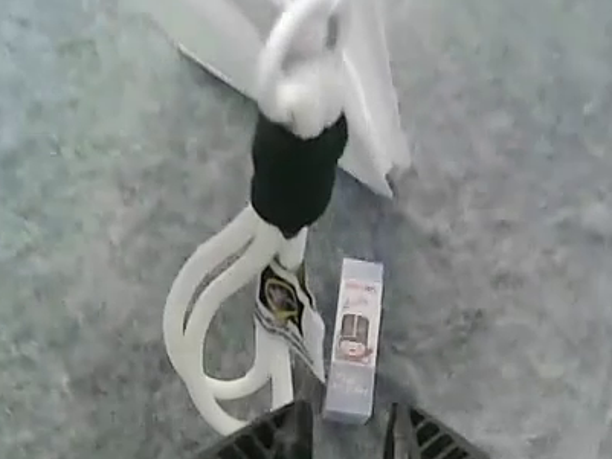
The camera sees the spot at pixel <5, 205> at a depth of 0.271 m.
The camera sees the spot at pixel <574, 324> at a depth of 0.268 m.
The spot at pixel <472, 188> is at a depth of 0.298 m.
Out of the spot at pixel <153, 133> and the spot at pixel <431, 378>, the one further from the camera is the spot at pixel <153, 133>.
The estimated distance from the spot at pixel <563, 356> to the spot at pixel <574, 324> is 0.015 m.
